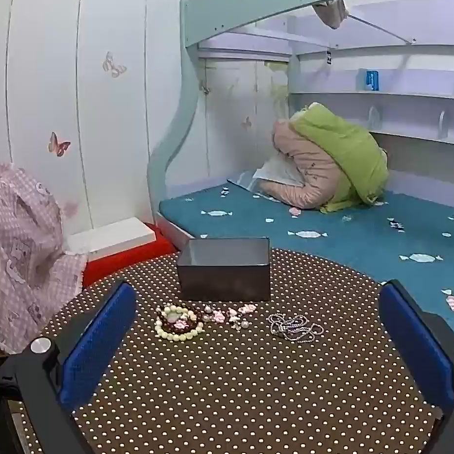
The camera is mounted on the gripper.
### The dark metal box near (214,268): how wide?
approx. 5.5 in

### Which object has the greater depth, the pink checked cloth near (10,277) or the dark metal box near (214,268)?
the pink checked cloth

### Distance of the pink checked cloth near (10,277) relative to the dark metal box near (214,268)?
approx. 28.2 in

